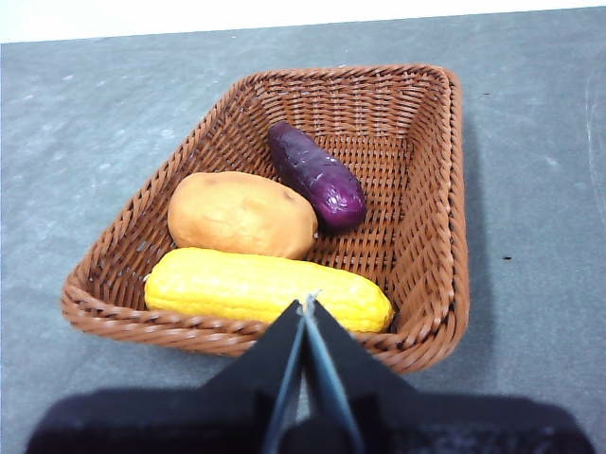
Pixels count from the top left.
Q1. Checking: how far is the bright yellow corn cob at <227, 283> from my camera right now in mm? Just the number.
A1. 214

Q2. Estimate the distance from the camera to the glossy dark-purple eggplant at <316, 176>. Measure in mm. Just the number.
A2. 277

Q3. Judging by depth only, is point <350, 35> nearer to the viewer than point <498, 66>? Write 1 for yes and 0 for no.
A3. 0

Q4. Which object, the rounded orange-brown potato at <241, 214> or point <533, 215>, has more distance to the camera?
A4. point <533, 215>

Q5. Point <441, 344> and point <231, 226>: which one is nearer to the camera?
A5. point <441, 344>

